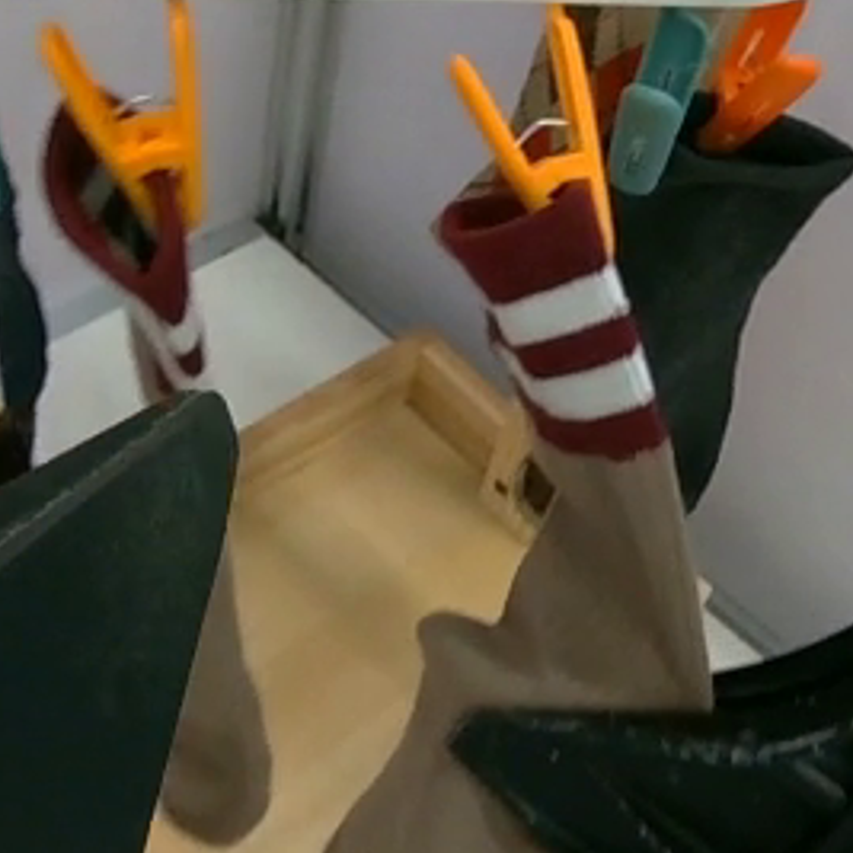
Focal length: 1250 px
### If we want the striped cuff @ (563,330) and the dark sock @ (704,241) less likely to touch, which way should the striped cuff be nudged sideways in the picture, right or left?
left

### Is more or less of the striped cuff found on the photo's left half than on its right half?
less

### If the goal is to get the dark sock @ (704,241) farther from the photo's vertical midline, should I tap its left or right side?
left

